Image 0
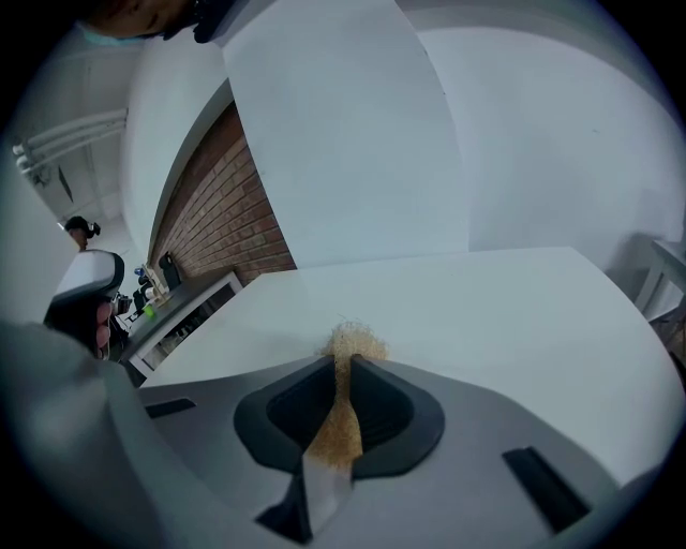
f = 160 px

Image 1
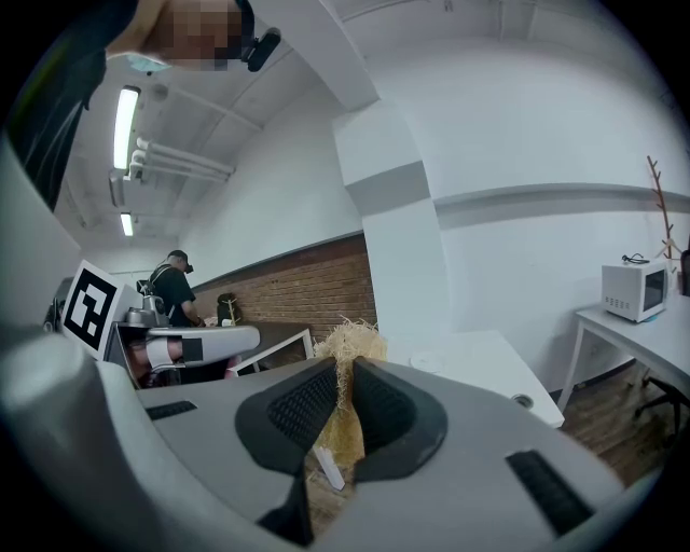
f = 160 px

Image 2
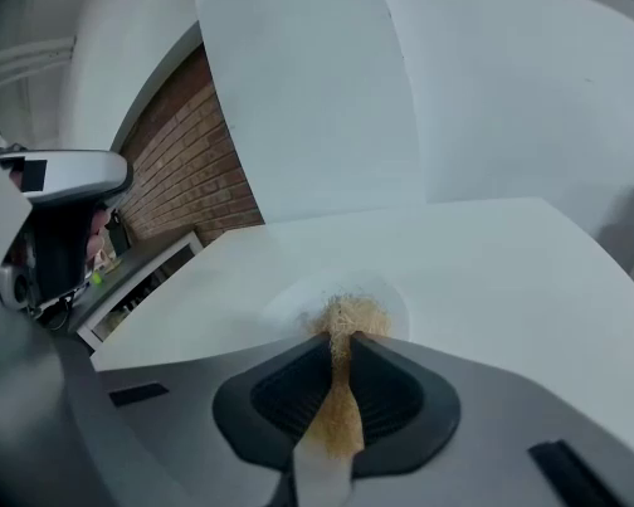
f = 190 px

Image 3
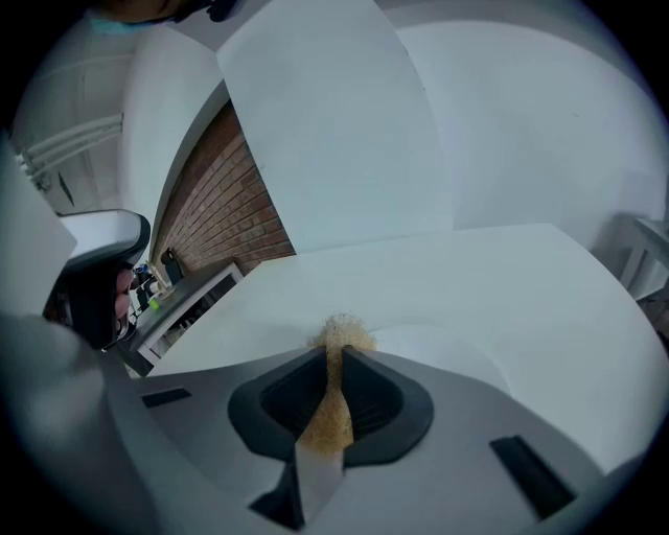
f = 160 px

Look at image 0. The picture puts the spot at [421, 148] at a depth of 20 cm.
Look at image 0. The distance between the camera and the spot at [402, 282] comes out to 24 cm.
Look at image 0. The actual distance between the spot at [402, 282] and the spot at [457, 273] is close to 9 cm.
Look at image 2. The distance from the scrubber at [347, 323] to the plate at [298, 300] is 13 cm.
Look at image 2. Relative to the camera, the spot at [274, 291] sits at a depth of 26 cm.
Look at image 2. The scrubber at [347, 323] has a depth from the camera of 11 cm.
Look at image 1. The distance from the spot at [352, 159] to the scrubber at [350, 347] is 92 cm.
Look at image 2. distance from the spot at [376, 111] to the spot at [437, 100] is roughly 22 cm
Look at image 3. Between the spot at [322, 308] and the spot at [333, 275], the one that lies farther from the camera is the spot at [333, 275].
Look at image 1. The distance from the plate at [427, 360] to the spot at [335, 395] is 62 cm.
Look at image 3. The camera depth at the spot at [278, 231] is 67 cm.
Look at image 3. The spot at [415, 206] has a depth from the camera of 27 cm.
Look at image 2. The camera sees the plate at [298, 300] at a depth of 23 cm.
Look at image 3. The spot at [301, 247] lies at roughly 43 cm from the camera.
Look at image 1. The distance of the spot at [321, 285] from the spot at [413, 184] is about 94 cm.
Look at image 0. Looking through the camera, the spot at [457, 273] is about 22 cm away.
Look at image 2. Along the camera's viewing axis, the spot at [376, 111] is 26 cm out.
